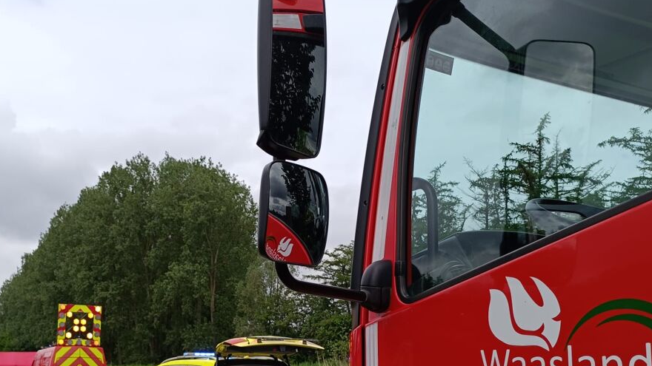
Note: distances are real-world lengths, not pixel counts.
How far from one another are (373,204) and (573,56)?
0.86 meters

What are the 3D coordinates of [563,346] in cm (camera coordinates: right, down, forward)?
(55, 38, 180)

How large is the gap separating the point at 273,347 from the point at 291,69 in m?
8.67

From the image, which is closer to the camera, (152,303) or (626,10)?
(626,10)

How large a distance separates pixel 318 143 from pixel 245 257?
54.3m

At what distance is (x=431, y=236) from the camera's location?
7.85 feet

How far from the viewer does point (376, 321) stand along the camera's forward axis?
8.12 feet

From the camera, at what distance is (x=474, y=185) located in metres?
2.28

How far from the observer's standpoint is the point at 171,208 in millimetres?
56139

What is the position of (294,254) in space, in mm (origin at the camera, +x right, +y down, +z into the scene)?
(-89, 202, 2118)

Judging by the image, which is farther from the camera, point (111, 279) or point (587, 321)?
point (111, 279)

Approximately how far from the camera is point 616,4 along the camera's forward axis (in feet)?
6.41

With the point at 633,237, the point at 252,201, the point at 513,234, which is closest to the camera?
the point at 633,237

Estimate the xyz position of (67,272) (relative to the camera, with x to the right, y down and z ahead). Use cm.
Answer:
(-2205, 762, 6285)

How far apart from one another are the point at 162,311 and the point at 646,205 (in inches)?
2243

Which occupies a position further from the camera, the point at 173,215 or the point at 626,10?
the point at 173,215

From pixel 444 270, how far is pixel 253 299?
50086 millimetres

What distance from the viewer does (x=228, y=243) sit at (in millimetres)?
56436

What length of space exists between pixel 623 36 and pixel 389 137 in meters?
0.87

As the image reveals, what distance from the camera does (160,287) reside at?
5521 centimetres

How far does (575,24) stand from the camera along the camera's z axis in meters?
2.06

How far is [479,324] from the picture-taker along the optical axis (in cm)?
202

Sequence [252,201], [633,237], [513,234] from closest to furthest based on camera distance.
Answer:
[633,237] → [513,234] → [252,201]
